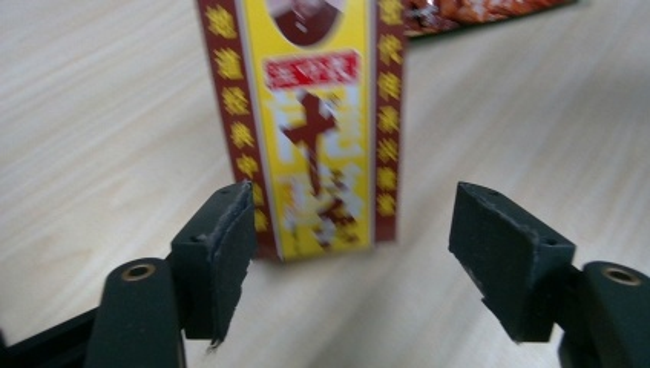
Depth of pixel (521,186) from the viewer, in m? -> 0.160 m
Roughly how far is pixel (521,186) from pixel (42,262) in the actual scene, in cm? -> 22.7 cm
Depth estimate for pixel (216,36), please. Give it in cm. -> 10.4 cm
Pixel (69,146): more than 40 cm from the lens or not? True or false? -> false
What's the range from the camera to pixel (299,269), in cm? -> 14.5 cm
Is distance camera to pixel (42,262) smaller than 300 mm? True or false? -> true
